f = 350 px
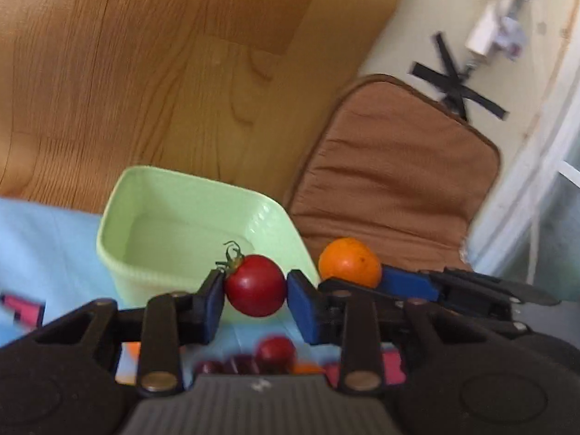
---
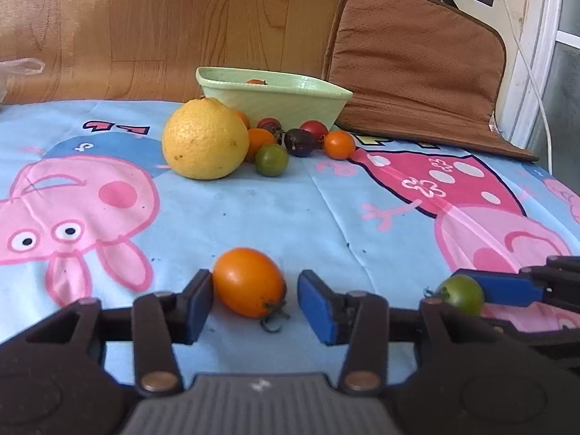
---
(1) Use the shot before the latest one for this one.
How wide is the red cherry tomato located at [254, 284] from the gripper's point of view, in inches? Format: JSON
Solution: {"result_in": 1.0}
